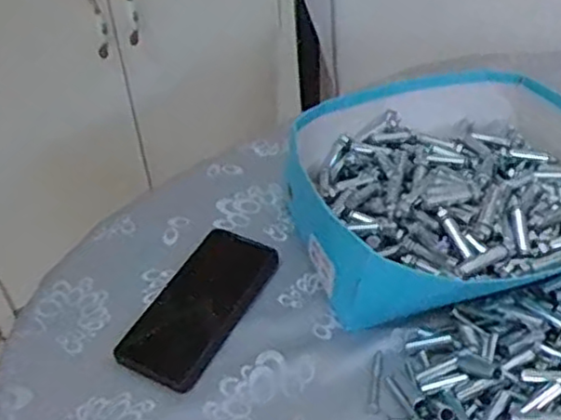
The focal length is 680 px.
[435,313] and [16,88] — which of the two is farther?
[16,88]

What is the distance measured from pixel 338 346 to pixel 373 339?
3.2 centimetres

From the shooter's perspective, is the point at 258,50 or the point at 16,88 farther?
the point at 258,50

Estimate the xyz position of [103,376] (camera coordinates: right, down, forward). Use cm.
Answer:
(-14.8, 14.0, 57.4)

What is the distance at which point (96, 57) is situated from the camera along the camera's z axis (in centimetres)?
127.0

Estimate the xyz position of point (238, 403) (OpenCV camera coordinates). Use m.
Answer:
(-0.034, 0.156, 0.551)

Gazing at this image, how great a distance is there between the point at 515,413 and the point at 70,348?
373 millimetres

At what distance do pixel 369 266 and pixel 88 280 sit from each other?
0.268 m

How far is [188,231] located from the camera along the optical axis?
2.272ft

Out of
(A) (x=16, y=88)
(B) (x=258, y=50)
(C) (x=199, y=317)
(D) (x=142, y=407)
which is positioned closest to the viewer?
(D) (x=142, y=407)

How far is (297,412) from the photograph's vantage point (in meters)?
0.545

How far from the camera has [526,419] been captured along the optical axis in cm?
49.7

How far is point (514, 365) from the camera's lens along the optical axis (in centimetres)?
53.4

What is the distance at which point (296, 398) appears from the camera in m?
0.553

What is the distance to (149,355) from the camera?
58.1 centimetres

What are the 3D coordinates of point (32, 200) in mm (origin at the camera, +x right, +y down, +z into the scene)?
(-518, -20, 1435)

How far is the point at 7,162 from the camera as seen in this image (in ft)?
4.472

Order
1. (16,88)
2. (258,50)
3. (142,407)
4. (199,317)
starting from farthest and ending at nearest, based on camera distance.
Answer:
(258,50) > (16,88) > (199,317) > (142,407)

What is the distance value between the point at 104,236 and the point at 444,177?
1.122 ft

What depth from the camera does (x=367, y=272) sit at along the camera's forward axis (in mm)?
560

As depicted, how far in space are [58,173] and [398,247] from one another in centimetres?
101.4

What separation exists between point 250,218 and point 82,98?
2.473ft

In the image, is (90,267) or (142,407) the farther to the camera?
(90,267)
